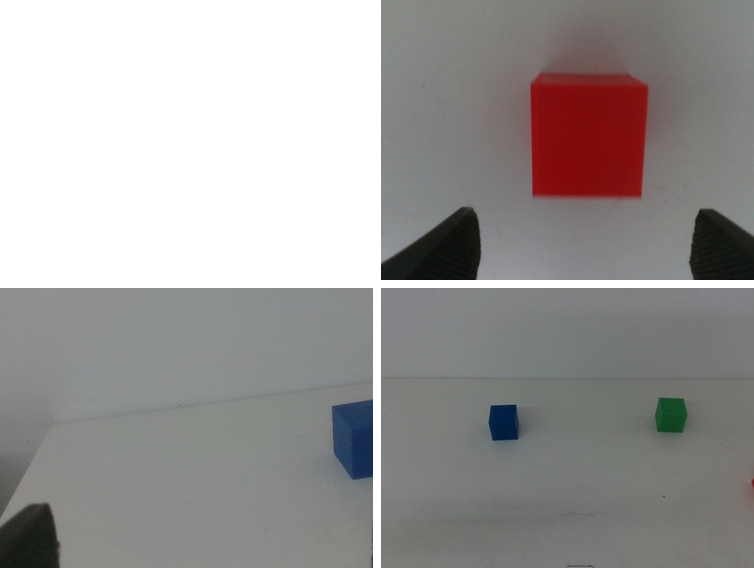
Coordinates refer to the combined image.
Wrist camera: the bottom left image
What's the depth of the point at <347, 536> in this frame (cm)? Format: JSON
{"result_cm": 38}
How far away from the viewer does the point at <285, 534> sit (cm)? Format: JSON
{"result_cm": 39}
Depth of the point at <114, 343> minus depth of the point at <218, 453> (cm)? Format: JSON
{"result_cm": 8}
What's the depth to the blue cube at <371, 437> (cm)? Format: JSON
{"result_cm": 42}
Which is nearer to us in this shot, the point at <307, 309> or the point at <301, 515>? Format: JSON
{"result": "point at <301, 515>"}
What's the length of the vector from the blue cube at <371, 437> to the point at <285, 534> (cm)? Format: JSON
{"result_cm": 11}
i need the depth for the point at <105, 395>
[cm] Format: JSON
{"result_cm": 62}
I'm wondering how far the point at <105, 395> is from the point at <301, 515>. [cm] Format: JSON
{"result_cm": 30}
